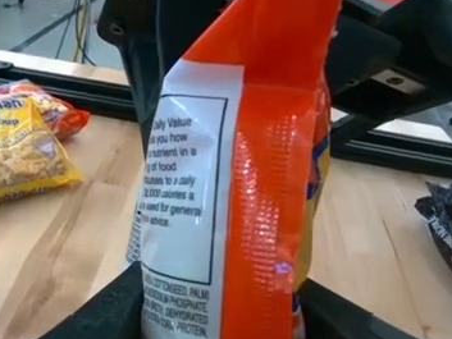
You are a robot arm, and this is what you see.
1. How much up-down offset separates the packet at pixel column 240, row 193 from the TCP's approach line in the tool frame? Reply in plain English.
In the wrist camera image, the vertical offset of the packet at pixel column 240, row 193 from the gripper's pointing line is 3.2 cm up.
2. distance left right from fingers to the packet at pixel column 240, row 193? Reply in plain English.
Laterally, the packet at pixel column 240, row 193 lies away from the gripper tips by 0.2 cm to the right.
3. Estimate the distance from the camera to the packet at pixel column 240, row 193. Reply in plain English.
By my estimate, the packet at pixel column 240, row 193 is 7.5 cm from the camera.
